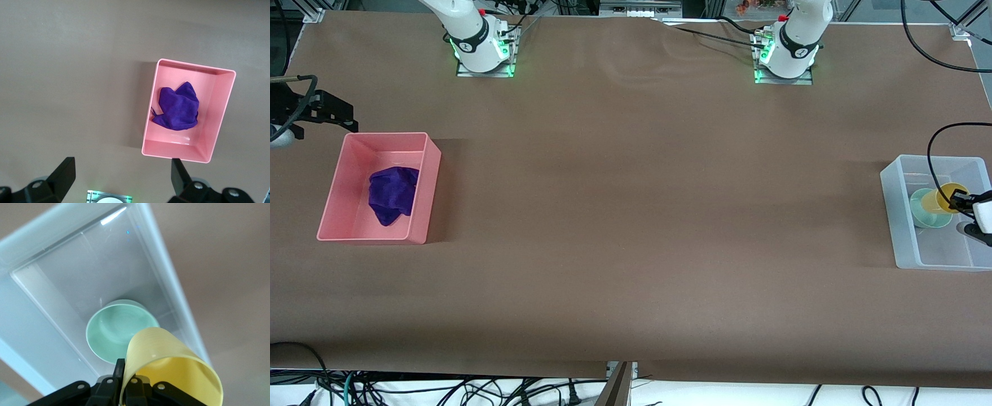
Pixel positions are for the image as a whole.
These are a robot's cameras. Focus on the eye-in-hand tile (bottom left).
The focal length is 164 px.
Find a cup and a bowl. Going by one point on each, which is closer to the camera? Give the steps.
Cup: pixel (177, 372), depth ≈ 18.8 cm
Bowl: pixel (114, 334), depth ≈ 31.8 cm
Compare the depths: 18.8 < 31.8
Closer to the camera: cup
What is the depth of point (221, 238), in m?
0.251
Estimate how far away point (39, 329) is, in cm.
31.4
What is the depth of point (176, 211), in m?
0.233
